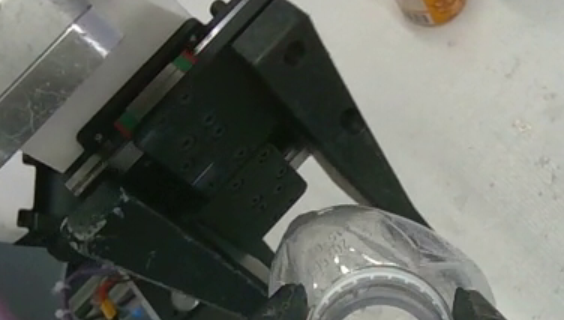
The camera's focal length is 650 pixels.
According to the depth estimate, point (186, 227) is 212 mm from the camera.
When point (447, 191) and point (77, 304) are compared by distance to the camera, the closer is point (447, 191).
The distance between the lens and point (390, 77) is 581 mm.
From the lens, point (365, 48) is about 601 mm away.
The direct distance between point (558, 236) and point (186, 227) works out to 361 mm.
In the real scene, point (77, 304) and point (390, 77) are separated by 364 mm, point to point.
